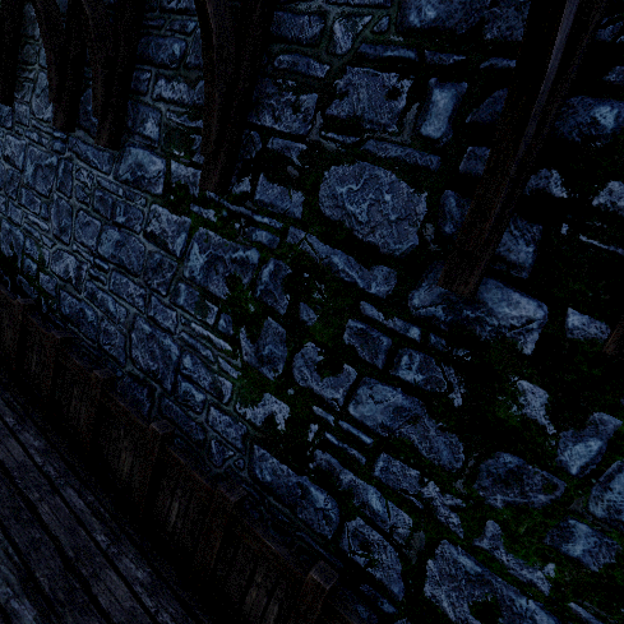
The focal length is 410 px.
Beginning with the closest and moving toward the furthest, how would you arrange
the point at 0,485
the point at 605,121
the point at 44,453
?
the point at 605,121, the point at 0,485, the point at 44,453

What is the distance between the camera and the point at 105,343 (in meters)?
4.74

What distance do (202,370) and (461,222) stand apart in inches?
103

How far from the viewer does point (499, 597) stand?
2.43 meters

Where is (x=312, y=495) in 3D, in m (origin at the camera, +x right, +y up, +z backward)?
(0.00, -1.45, -3.19)

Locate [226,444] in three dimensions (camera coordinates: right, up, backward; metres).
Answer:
(-0.77, -1.21, -3.70)

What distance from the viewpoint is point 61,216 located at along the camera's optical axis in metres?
5.13

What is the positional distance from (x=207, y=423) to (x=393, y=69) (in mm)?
3232

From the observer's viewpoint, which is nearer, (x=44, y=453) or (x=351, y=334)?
(x=351, y=334)

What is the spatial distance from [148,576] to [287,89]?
4.16 metres

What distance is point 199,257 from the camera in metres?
3.77

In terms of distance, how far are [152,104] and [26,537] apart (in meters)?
4.09

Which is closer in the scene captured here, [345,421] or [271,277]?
[345,421]

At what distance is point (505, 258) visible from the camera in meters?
2.34

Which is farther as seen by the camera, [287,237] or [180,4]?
[180,4]

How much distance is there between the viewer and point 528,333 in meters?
2.29

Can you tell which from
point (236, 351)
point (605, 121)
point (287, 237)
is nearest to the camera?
point (605, 121)

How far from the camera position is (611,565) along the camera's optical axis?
2.11 m

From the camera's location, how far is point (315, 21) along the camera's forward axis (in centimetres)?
296

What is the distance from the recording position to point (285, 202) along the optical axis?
3.20 m

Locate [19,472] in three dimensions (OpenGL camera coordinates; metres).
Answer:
(-2.90, -1.60, -4.06)

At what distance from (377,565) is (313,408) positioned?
1197mm

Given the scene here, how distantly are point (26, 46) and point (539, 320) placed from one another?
6823mm
